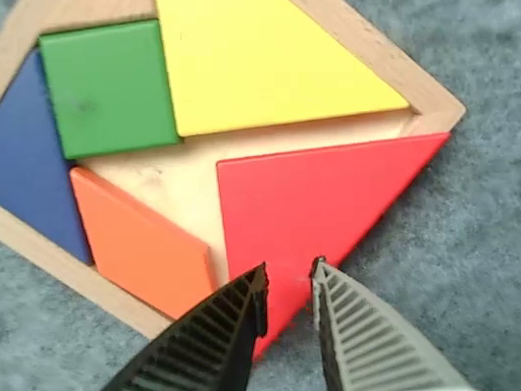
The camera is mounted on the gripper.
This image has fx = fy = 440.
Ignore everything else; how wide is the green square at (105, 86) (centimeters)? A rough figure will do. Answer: 3 cm.
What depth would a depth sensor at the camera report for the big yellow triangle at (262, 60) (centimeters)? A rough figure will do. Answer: 12 cm.
